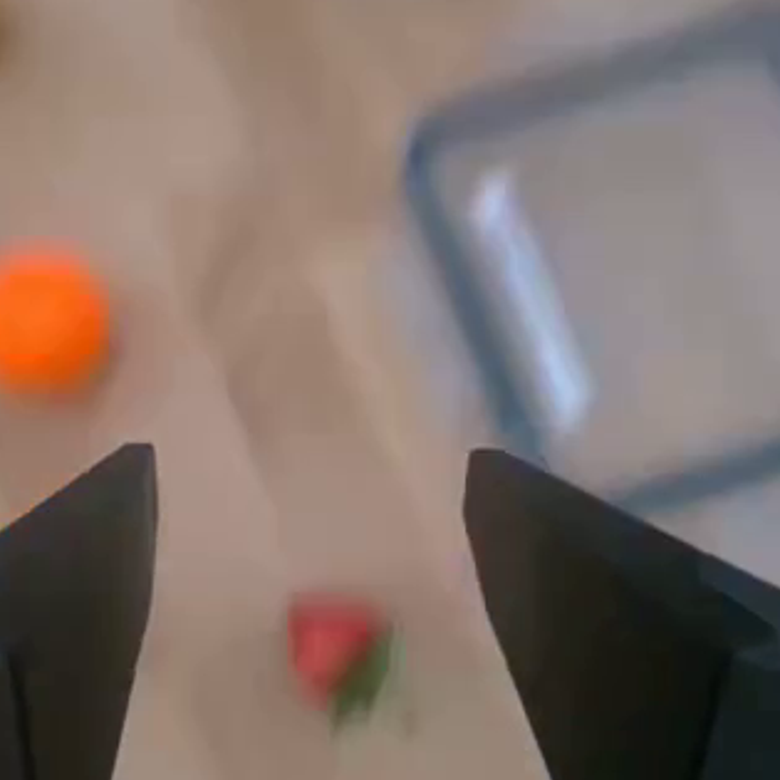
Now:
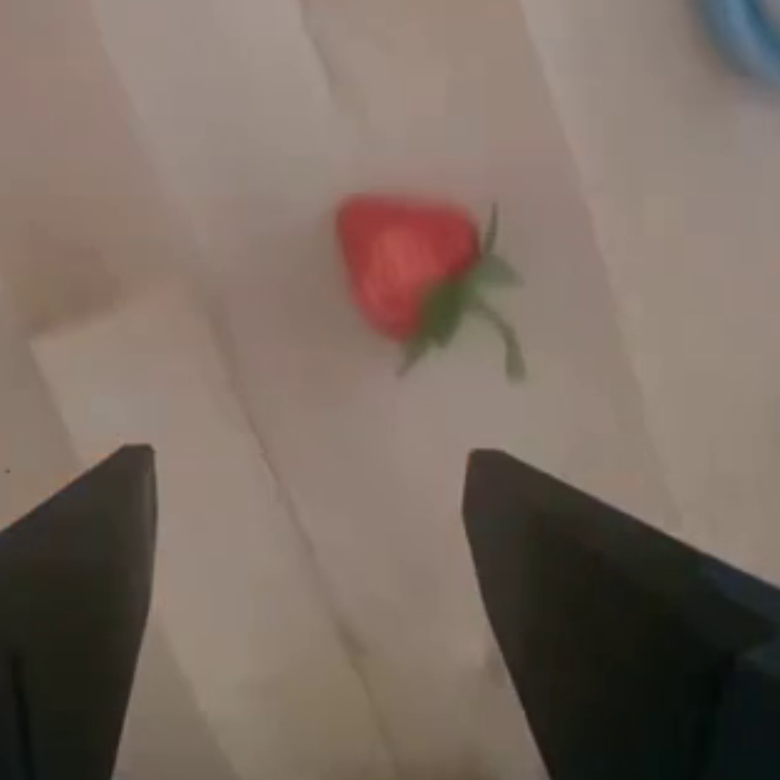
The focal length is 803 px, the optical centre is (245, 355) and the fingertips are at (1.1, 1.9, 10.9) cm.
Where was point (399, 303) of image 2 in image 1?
[322, 679]
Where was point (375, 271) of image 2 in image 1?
[306, 653]
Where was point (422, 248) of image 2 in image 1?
[336, 648]
